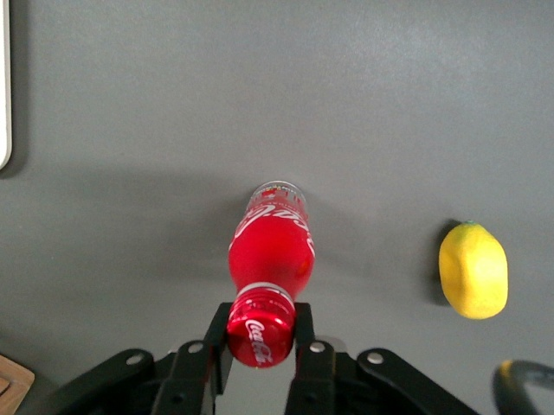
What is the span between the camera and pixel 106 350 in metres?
0.344

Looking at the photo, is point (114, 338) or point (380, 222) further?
point (114, 338)

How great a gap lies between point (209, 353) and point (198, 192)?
0.664 feet

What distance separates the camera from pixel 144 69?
27.0cm

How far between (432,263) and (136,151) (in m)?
0.286

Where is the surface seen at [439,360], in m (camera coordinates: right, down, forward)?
(0.163, 0.157, 0.341)

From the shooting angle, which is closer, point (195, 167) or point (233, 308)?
point (233, 308)

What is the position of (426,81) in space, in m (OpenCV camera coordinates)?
(0.118, -0.103, 0.269)

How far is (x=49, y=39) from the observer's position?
0.264 meters

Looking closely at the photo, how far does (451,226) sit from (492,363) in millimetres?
162

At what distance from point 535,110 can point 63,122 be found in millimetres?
397

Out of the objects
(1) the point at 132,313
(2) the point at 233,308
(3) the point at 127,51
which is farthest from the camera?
(1) the point at 132,313

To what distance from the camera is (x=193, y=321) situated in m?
0.332

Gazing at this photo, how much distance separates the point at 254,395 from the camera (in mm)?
356

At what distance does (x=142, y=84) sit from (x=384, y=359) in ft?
0.885

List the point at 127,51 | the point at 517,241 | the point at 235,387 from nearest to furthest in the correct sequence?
the point at 127,51, the point at 517,241, the point at 235,387

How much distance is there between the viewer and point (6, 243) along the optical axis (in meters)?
0.313

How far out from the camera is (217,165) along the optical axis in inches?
11.41

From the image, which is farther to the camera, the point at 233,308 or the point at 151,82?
the point at 151,82

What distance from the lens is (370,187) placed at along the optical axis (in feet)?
0.960

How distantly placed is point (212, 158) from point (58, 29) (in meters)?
0.156

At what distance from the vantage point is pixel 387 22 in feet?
0.847

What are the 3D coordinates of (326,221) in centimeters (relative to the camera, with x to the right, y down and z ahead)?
(4.1, 1.3, 30.2)
